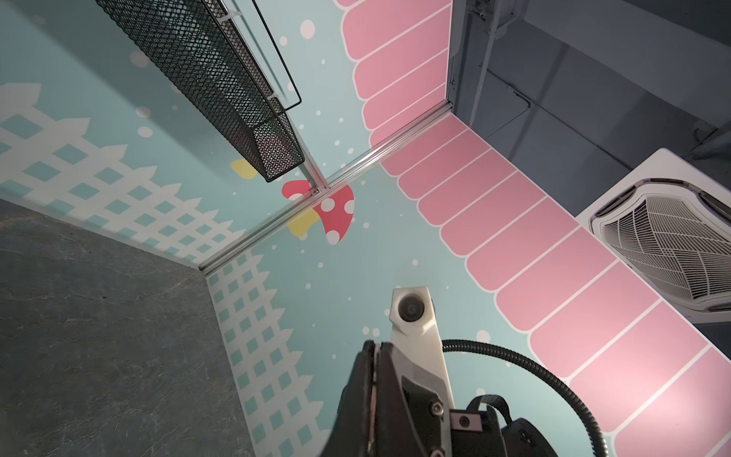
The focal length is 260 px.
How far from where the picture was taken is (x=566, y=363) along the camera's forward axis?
0.56 meters

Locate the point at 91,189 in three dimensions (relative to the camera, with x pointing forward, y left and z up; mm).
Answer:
(484, 531, 55)

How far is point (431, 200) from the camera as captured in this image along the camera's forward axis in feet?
2.52

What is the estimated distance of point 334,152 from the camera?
77.2cm

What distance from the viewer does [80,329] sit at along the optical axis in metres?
0.38

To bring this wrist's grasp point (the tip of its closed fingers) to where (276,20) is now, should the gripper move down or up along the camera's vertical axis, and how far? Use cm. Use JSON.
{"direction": "up", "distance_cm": 39.0}

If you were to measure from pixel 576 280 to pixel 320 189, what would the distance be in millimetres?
723

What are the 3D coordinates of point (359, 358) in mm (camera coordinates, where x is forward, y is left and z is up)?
(86, 4, -43)

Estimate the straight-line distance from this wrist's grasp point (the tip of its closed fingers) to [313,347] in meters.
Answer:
0.64

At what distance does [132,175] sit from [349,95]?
0.50 m

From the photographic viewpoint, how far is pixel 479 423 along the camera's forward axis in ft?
0.50

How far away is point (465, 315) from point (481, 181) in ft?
1.22

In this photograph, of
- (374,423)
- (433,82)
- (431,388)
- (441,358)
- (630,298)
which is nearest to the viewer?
(374,423)

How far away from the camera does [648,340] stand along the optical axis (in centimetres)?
54.4

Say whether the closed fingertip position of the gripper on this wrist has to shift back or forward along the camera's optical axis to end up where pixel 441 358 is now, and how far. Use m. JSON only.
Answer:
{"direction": "forward", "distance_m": 0.093}

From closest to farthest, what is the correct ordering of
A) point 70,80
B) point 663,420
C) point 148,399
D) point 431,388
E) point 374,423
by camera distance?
point 374,423 → point 431,388 → point 70,80 → point 148,399 → point 663,420

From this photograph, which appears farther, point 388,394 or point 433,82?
point 433,82

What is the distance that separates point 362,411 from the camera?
0.07 metres

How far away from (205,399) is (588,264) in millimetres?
904

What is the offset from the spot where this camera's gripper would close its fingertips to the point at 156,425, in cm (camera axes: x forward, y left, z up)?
(31.1, 33.9, -25.3)

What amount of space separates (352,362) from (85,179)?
644 mm

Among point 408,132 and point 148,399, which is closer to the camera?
point 148,399

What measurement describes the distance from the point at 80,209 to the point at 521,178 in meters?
1.04

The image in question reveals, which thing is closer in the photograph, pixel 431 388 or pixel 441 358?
pixel 431 388

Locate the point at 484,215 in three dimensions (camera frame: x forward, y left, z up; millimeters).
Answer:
(720, -323, 14)

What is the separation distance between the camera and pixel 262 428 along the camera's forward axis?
0.61 meters

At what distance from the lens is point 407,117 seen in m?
0.85
